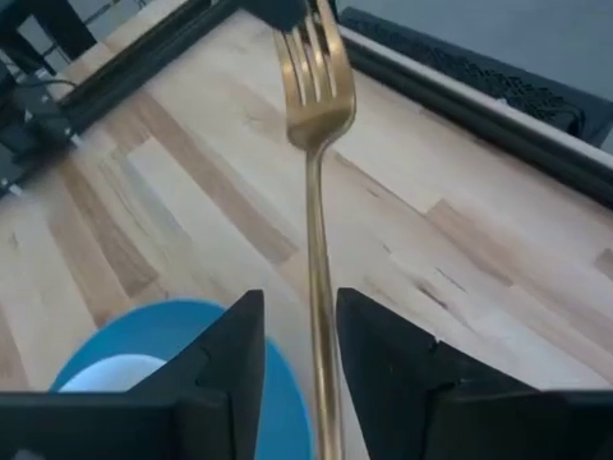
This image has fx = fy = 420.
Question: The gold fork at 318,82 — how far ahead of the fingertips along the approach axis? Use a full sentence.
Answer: Only counting the approach direction, the gold fork at 318,82 is forward of the fingertip plane by 5.4 cm.

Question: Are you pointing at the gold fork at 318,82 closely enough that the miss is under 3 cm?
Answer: Nope.

